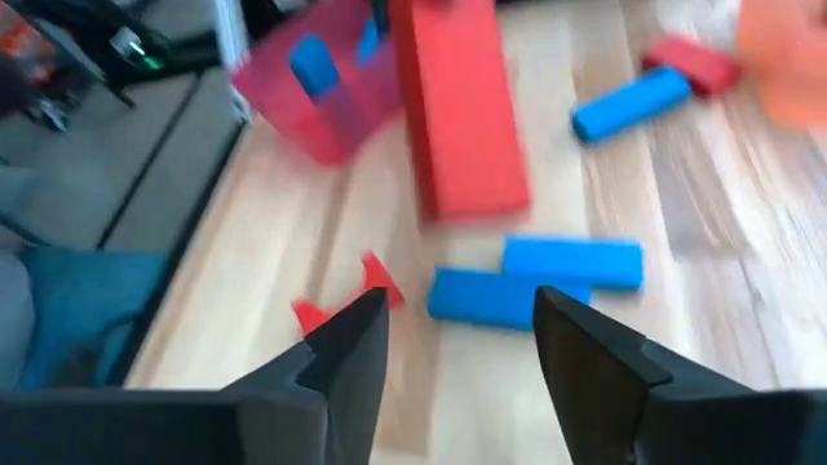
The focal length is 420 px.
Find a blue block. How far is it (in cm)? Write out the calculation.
Position in the image: (655, 94)
Edges: (575, 133), (684, 78)
Span in pixels = √((684 - 575)² + (133 - 78)²) = 122 px
Physical span ≈ 8.0 cm
Distance = focal length · physical span / span in pixels = 420 · 8.0 / 122 = 27.5 cm
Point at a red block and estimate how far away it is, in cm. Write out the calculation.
Position in the image: (711, 70)
Edges: (651, 47), (733, 85)
Span in pixels = √((733 - 651)² + (85 - 47)²) = 90 px
Physical span ≈ 6.2 cm
Distance = focal length · physical span / span in pixels = 420 · 6.2 / 90 = 28.9 cm
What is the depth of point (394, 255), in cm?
29.4
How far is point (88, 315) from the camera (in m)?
0.63
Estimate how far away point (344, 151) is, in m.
0.35
